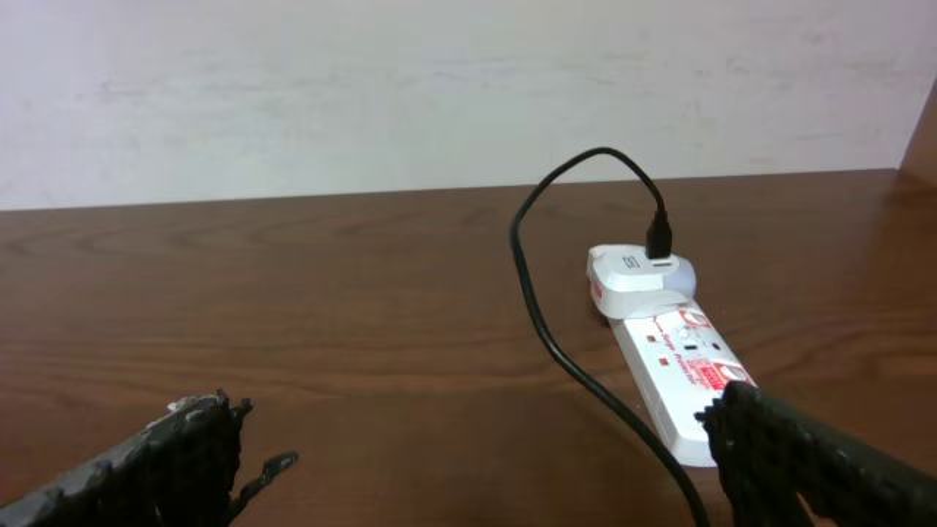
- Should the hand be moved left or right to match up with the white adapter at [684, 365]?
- Right.
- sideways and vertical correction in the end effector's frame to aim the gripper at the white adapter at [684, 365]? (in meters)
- Right: 0.136 meters, then down: 0.110 meters.
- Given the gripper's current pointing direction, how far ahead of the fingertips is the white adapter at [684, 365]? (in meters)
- Around 0.171 meters.
